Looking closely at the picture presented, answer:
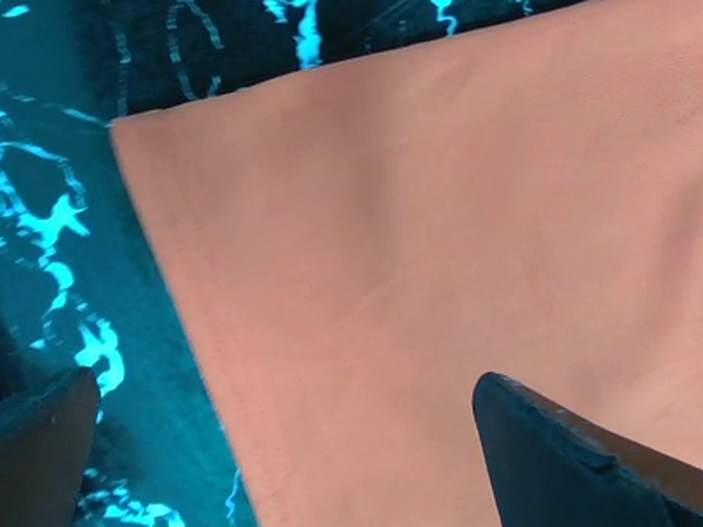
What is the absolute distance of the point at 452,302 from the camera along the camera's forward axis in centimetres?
23.0

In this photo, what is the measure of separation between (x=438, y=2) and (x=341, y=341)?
0.110 metres

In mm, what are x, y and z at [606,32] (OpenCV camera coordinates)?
(73, -66, 205)

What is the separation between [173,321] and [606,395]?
0.152 metres

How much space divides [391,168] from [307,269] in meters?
0.042

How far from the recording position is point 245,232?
0.717ft

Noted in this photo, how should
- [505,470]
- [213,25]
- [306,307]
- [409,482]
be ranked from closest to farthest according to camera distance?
[505,470], [213,25], [306,307], [409,482]

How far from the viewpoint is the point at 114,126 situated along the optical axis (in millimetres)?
204

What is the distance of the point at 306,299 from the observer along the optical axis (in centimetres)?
22.8

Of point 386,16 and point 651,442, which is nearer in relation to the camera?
point 386,16

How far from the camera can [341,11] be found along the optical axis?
0.201 m

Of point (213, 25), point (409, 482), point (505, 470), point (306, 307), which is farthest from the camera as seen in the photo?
point (409, 482)

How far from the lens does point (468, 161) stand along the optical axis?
0.215 m

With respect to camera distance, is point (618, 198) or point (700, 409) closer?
point (618, 198)

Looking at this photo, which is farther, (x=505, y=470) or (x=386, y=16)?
(x=386, y=16)

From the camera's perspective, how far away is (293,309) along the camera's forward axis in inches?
9.00

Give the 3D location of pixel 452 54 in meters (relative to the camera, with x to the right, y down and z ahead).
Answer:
(0.029, -0.061, 0.205)

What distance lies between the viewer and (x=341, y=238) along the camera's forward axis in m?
0.221

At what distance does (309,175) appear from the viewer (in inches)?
8.44

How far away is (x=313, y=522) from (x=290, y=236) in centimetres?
11.5

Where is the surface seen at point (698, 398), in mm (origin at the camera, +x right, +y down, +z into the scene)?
(120, 47, 243)

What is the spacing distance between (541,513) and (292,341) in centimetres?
13.1

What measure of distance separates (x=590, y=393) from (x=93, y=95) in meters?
0.192
